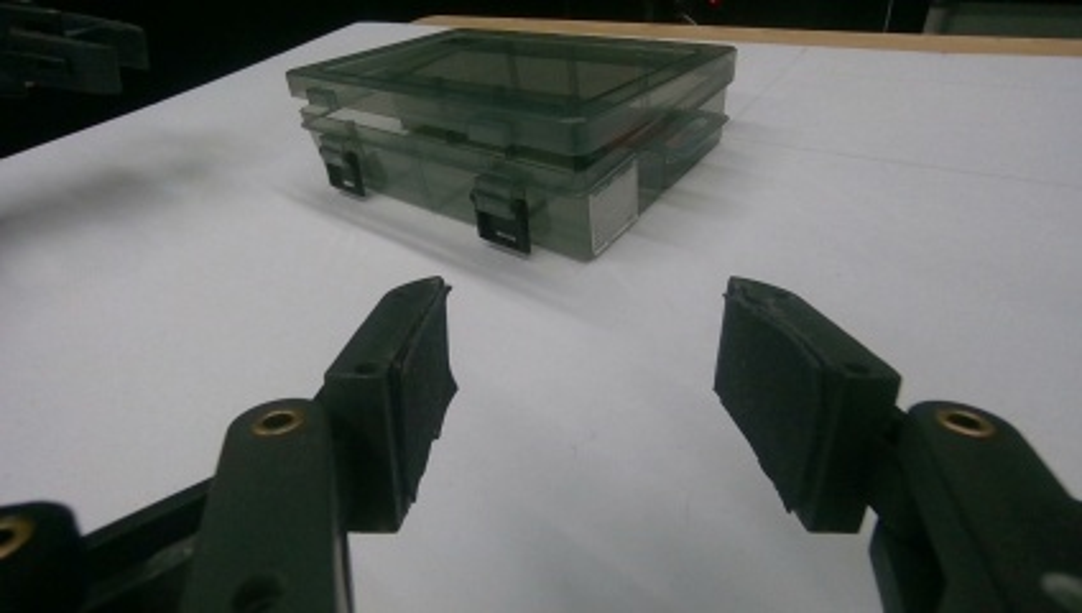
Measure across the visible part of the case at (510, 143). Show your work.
True span ≈ 21.0 cm
Edges: (309, 132), (704, 155)
Span in pixels = √((704 - 309)² + (155 - 132)²) = 396 px
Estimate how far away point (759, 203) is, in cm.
24.5
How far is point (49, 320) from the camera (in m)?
0.257
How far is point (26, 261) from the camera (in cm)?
30.5
